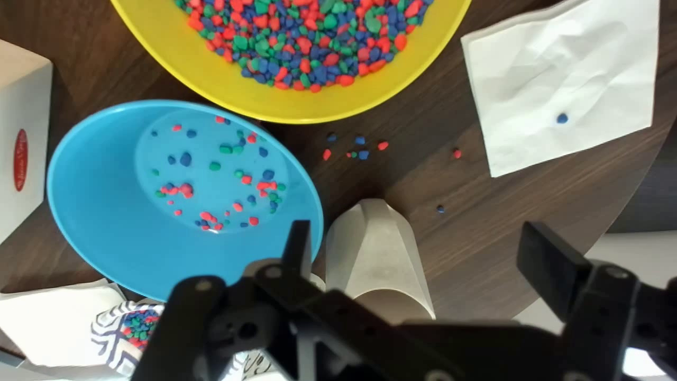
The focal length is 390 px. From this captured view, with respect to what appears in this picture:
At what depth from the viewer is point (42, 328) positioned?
1.319 ft

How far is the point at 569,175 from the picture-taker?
12.74 inches

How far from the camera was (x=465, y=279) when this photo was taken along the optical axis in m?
0.402

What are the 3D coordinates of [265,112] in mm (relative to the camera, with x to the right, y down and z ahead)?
(-41, -44, 214)

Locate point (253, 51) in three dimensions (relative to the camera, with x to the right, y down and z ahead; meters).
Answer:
(-0.050, -0.081, 0.222)

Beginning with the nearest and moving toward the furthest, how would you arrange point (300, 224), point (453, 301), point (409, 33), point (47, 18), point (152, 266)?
point (300, 224)
point (409, 33)
point (47, 18)
point (152, 266)
point (453, 301)

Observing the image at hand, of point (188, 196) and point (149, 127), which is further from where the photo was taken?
point (188, 196)

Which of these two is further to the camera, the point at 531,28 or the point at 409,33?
the point at 531,28

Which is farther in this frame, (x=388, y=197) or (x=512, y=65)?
(x=388, y=197)

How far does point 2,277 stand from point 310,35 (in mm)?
393

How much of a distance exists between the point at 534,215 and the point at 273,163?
0.236 metres

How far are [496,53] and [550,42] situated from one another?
34 millimetres

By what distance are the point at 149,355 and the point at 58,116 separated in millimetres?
274

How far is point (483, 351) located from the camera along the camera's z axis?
8.7cm

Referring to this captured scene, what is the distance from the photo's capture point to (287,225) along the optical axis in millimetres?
323

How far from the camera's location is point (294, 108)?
0.219 metres

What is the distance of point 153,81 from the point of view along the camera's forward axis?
270mm

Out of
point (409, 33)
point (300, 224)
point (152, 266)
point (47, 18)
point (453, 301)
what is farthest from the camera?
point (453, 301)

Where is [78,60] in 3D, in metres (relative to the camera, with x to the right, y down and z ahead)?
(-0.175, -0.088, 0.260)

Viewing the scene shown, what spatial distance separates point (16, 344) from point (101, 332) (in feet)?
0.388

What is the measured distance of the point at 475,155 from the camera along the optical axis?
0.310 m

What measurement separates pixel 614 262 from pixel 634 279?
3.533 feet

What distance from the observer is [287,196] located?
321 millimetres
